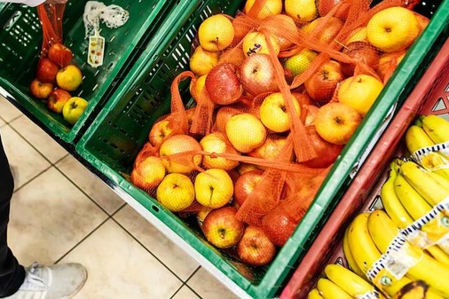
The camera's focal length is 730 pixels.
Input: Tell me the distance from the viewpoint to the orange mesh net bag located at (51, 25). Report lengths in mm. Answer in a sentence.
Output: Along the camera's viewing axis, the orange mesh net bag located at (51, 25) is 1544 mm out.
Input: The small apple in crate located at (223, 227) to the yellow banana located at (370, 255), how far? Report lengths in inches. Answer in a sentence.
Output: Measured in 3D, the distance from the small apple in crate located at (223, 227) to the yellow banana located at (370, 255) is 10.0 in.
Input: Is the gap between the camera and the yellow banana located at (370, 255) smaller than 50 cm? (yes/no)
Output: no
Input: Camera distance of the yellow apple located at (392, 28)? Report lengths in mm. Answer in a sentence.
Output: Seen from the camera, the yellow apple located at (392, 28) lies at a depth of 1210 mm.
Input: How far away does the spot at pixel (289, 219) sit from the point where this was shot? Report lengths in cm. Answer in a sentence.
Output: The spot at pixel (289, 219) sits 118.2 cm from the camera.
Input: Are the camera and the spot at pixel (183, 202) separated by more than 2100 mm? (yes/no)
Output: no
